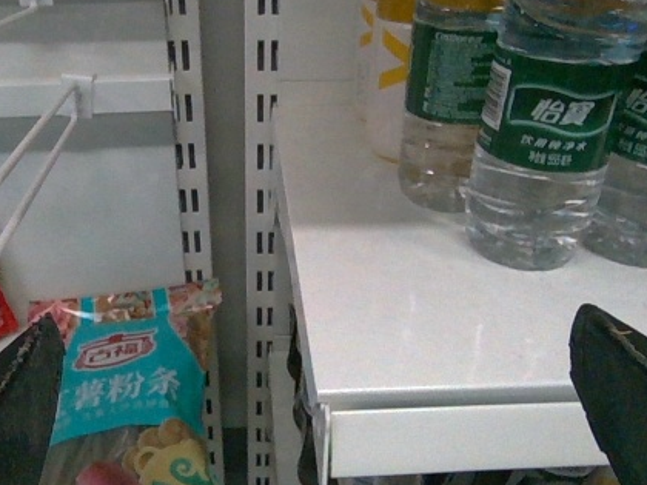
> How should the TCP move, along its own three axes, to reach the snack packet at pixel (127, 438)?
Left: 4.3 in, then down: 12.8 in, then forward: 9.7 in.
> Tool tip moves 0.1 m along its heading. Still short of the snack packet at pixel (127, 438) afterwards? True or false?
True.
